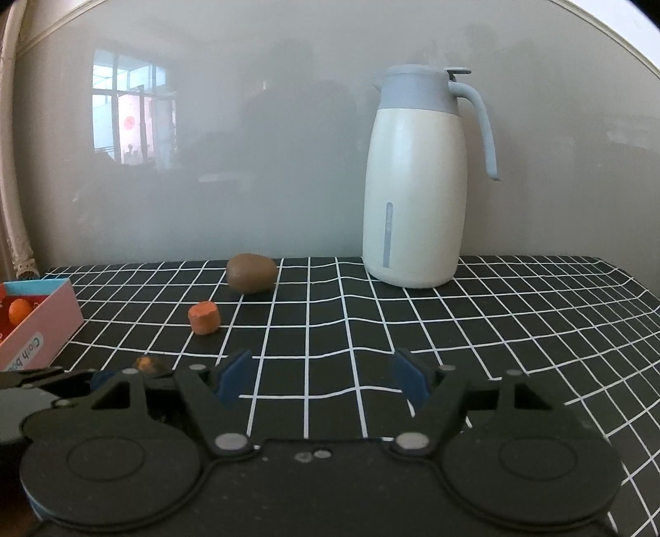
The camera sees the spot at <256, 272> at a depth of 34.0 cm.
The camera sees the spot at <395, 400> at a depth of 21.0 cm.
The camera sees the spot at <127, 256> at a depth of 47.8 cm.
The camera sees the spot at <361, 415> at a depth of 19.5 cm.
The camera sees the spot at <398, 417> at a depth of 19.6 cm.
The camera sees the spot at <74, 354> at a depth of 23.7 cm.
